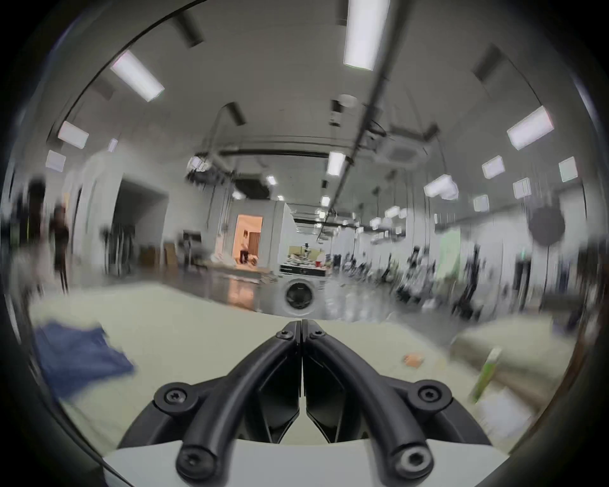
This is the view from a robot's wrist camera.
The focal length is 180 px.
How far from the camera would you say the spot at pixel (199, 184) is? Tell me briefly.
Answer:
The camera is separated from the spot at pixel (199, 184) by 6190 mm.
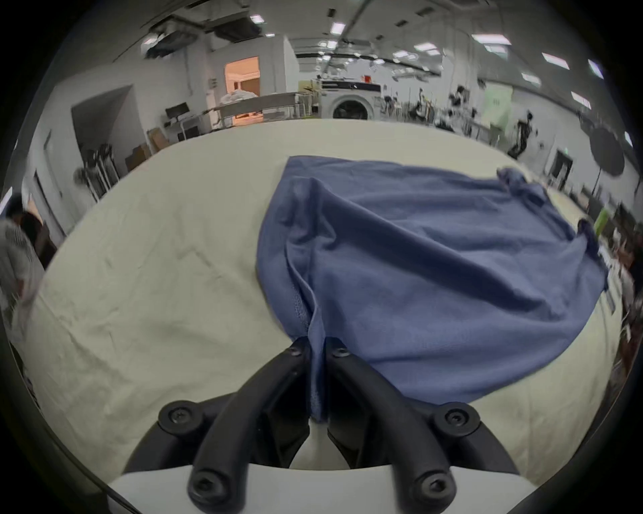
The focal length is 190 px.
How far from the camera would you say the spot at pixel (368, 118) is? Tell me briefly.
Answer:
The camera is separated from the spot at pixel (368, 118) by 1550 mm.
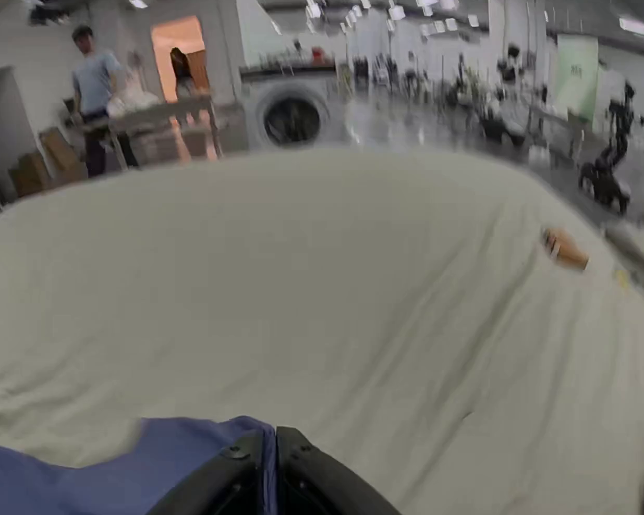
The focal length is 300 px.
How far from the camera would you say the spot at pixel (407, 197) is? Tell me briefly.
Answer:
The camera is separated from the spot at pixel (407, 197) by 548 mm.
